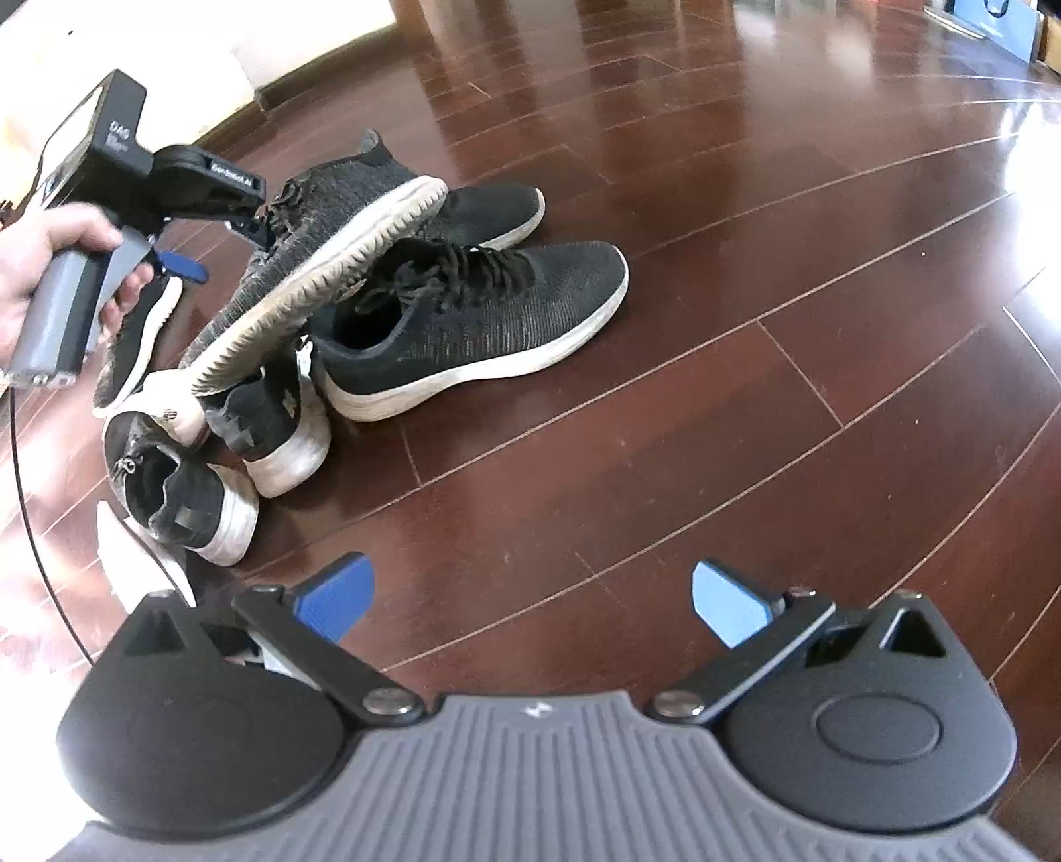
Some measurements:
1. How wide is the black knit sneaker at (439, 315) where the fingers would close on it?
0.107m
